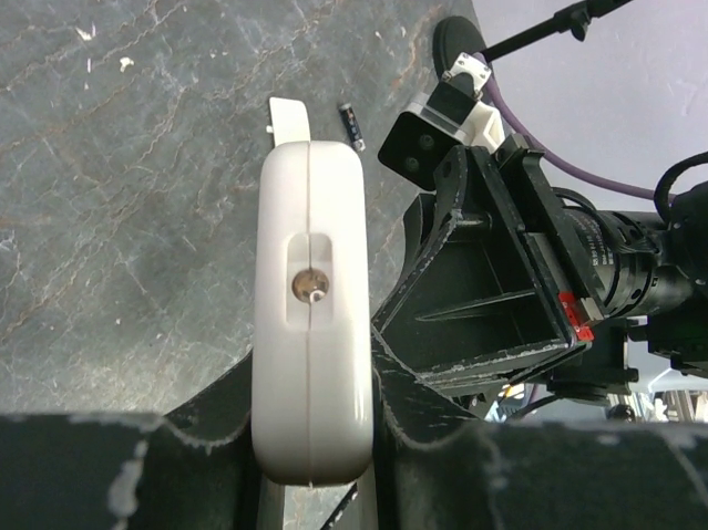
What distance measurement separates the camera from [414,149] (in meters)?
0.267

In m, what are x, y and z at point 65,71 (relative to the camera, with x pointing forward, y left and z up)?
(0.253, 0.160, 0.107)

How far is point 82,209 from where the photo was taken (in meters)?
0.254

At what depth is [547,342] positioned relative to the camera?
6.96 inches

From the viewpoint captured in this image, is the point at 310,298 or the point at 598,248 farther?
the point at 598,248

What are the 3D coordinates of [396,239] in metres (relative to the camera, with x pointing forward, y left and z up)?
(0.462, -0.039, 0.024)

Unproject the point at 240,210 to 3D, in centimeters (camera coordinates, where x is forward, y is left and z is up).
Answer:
(33.1, 8.0, 3.8)

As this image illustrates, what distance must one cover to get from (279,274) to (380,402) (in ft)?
0.094

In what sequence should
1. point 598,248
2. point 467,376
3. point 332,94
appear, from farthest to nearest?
point 332,94 → point 598,248 → point 467,376

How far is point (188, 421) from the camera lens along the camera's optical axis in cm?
7.2

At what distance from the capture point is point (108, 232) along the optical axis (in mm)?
264

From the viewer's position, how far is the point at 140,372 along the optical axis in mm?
270

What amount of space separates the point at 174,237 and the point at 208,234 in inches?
0.97

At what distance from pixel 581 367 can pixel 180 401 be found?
370 mm

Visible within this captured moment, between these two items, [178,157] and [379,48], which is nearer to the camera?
[178,157]

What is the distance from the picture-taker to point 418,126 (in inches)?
10.16

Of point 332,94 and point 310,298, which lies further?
point 332,94

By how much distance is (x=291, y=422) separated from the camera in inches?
2.82

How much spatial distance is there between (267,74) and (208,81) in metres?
0.055

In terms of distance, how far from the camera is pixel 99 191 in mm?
262

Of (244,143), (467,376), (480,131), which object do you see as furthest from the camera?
(244,143)

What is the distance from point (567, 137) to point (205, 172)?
1.892ft

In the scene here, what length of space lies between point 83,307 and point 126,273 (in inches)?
1.18
